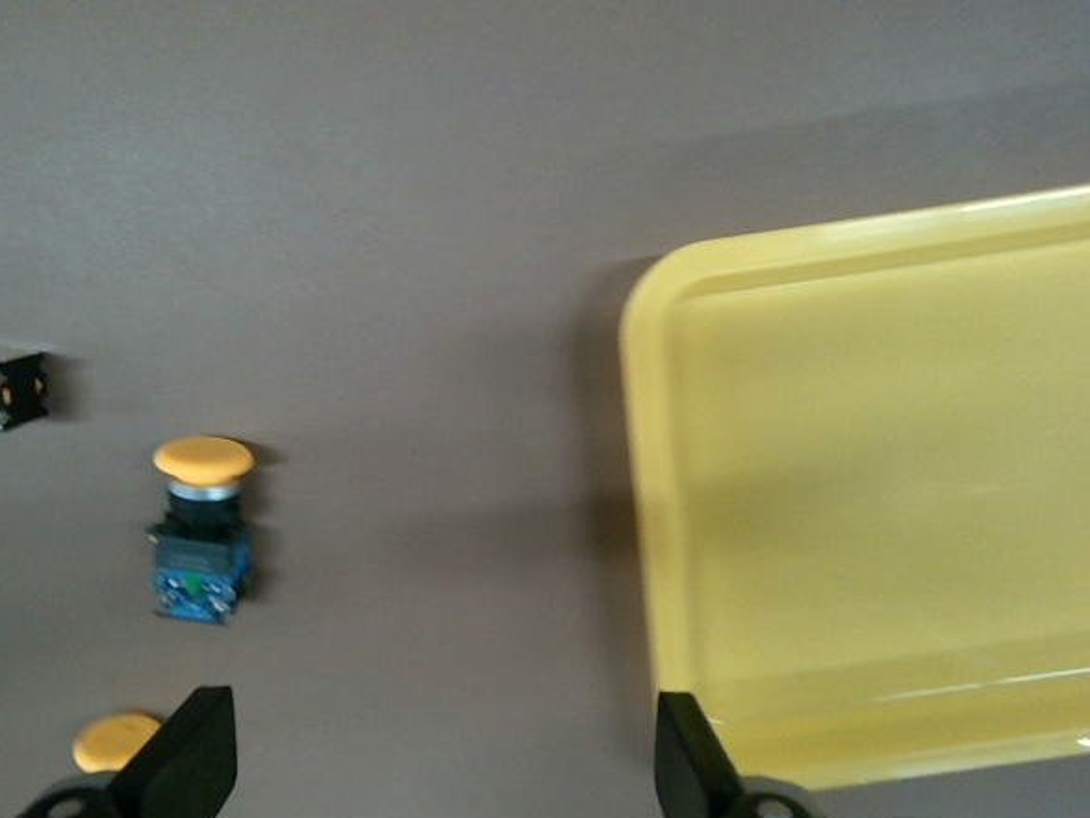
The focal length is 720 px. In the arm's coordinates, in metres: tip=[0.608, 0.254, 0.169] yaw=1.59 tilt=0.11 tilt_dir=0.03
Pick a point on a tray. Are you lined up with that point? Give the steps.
Tray: at (868, 501)
Going straight down, the gripper lands at: (473, 491)
Error right in the picture ≈ 0.185 m
Error up in the picture ≈ -0.008 m
Picture right, in the arm's axes = (cos(yaw), sin(yaw)) = (cos(1.59), sin(1.59)) = (-0.019, 1.000)
Picture up, in the arm's axes = (-sin(yaw), cos(yaw)) = (-1.000, -0.019)
Move = error right · picture right + error up · picture up = 0.185 · (-0.019, 1.000) + (-0.008) · (-1.000, -0.019) = (0.004, 0.185) m
Goal = tip + move = (0.608, 0.254) + (0.004, 0.185) = (0.612, 0.439) m
Length of the move = √(0.004² + 0.185²) = 0.185 m
Lined up (within 0.02 m)? 0.185 ≥ 0.02, so no
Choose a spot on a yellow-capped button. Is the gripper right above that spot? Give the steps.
Yellow-capped button: at (202, 529)
Going straight down, the gripper lands at: (473, 491)
Error right in the picture ≈ -0.117 m
Error up in the picture ≈ -0.008 m
Picture right, in the arm's axes = (cos(yaw), sin(yaw)) = (cos(1.59), sin(1.59)) = (-0.019, 1.000)
Picture up, in the arm's axes = (-sin(yaw), cos(yaw)) = (-1.000, -0.019)
Move = error right · picture right + error up · picture up = -0.117 · (-0.019, 1.000) + (-0.008) · (-1.000, -0.019) = (0.010, -0.117) m
Goal = tip + move = (0.608, 0.254) + (0.010, -0.117) = (0.618, 0.137) m
Length of the move = √(0.010² + (-0.117)²) = 0.117 m
Lined up (within 0.02 m)? 0.117 ≥ 0.02, so no
